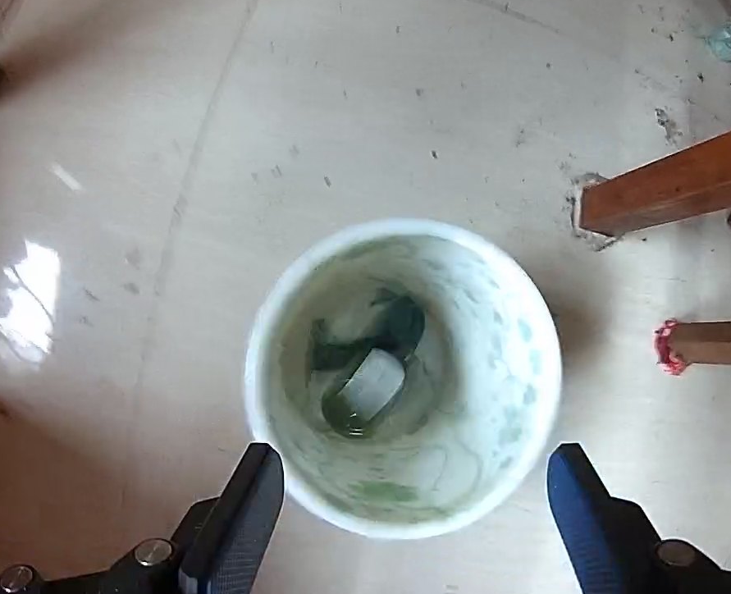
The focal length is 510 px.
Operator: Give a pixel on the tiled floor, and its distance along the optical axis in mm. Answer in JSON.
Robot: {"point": [416, 69], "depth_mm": 470}
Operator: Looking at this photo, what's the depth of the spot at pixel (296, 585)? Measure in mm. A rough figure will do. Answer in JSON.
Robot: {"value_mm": 415}
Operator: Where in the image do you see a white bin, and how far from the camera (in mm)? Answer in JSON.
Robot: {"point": [543, 323], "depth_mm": 284}
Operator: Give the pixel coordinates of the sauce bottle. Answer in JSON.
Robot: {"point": null}
